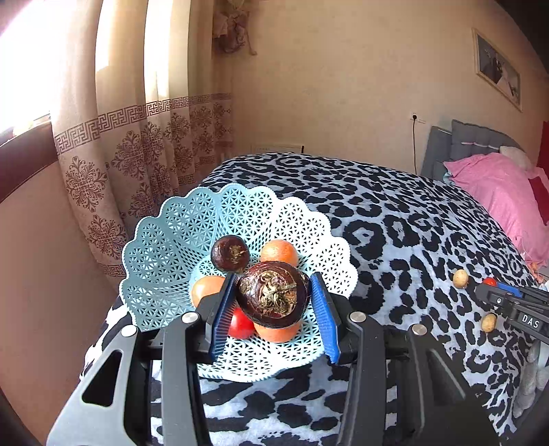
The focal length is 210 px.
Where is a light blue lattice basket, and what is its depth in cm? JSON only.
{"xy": [166, 256], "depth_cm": 20.7}
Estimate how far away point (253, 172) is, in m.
0.426
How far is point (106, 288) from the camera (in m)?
0.514
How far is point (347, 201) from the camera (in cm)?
35.6
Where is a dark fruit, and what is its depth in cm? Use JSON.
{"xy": [229, 251], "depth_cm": 21.3}
